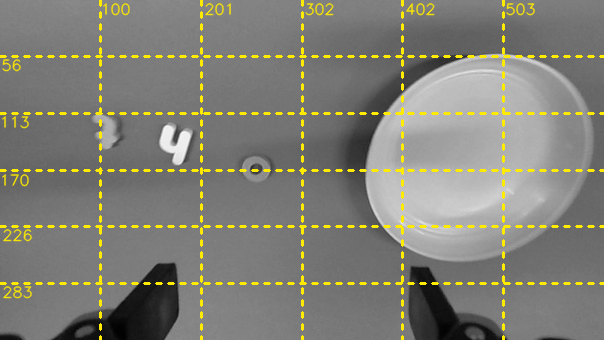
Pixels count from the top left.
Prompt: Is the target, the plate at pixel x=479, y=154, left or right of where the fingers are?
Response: right

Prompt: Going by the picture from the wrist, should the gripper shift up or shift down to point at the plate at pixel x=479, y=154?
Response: up

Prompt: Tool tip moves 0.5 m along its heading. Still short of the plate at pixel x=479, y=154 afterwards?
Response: No

